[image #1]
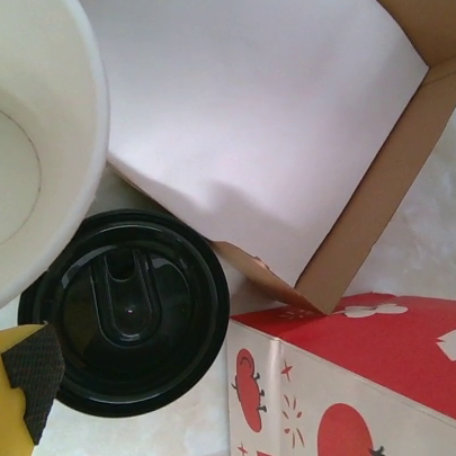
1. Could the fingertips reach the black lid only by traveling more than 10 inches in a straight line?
No
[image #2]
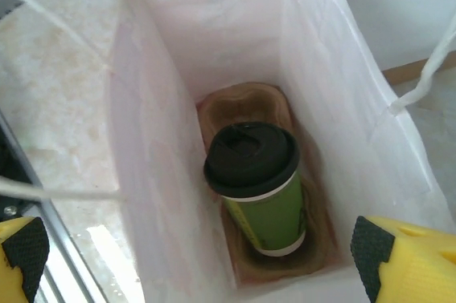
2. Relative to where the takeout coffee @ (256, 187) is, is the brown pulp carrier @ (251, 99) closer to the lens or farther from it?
Farther
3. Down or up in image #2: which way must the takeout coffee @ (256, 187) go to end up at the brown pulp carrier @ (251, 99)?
Up
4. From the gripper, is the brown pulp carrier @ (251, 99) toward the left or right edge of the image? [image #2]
Right
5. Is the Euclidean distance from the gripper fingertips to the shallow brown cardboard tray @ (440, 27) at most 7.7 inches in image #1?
No
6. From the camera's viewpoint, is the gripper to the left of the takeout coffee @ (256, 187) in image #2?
Yes
